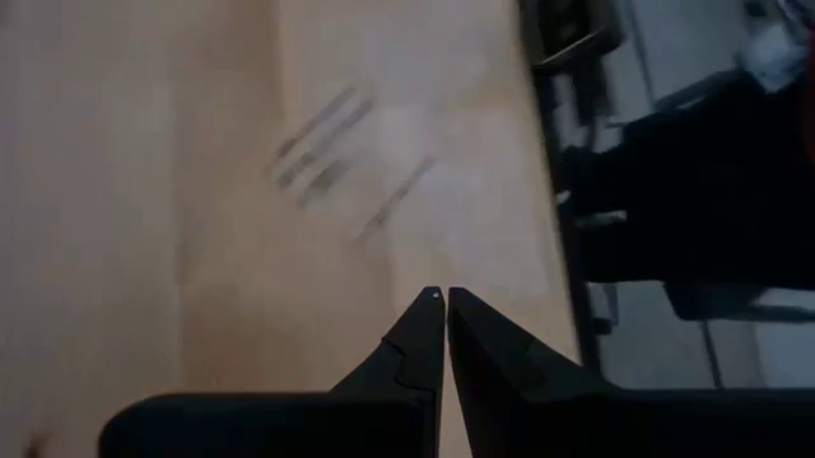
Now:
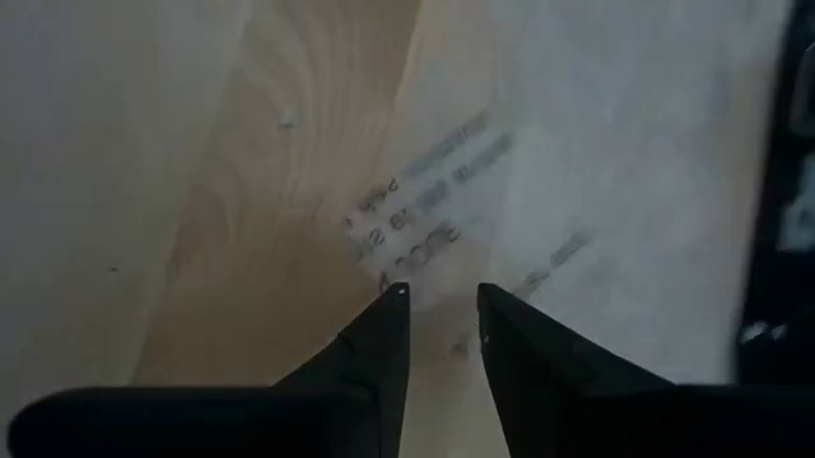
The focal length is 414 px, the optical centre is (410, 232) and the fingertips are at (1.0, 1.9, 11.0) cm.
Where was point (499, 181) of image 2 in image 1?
[372, 127]
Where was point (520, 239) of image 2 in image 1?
[392, 164]
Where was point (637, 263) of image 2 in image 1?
[469, 170]
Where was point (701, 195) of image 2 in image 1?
[495, 115]
